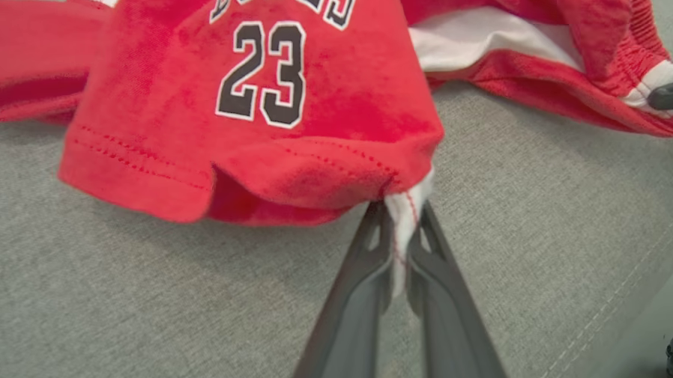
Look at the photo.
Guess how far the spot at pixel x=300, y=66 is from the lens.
0.110 m
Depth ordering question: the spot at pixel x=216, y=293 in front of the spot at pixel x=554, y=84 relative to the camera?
yes
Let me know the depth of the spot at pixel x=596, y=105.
0.144 m
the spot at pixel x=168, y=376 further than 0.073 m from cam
yes
